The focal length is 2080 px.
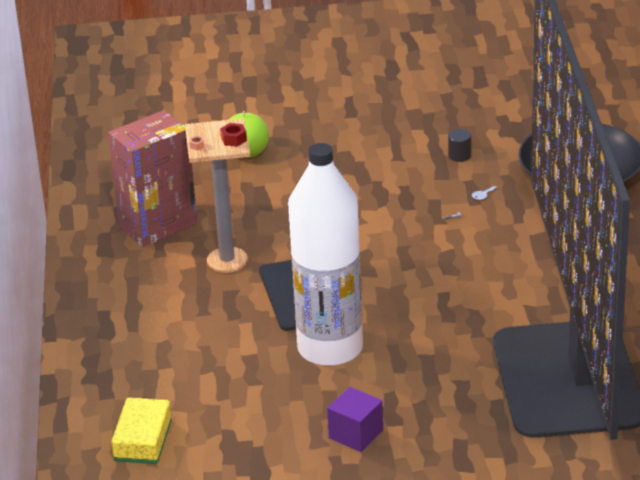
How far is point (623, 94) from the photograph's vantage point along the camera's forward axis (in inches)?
128.57

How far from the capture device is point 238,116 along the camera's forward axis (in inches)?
123.58

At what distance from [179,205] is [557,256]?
602 mm

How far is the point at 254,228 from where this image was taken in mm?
3008

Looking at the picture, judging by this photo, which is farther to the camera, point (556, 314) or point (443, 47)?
point (443, 47)

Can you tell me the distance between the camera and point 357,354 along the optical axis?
9.046 feet

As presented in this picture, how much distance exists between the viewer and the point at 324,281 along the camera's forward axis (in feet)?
8.74

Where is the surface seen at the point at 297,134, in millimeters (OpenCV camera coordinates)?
(-35, -163, 3210)

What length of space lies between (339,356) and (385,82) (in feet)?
2.36

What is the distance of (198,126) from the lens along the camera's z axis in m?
2.85

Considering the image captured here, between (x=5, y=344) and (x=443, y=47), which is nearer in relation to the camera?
(x=5, y=344)

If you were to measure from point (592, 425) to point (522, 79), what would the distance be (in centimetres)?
86.1

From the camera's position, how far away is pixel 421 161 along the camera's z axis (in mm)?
3134

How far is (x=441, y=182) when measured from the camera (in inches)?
121.46

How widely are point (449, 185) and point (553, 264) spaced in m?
0.25

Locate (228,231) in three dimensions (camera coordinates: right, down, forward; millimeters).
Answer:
(-128, -12, 2902)

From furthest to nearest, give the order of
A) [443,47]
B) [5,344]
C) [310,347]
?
[443,47], [5,344], [310,347]
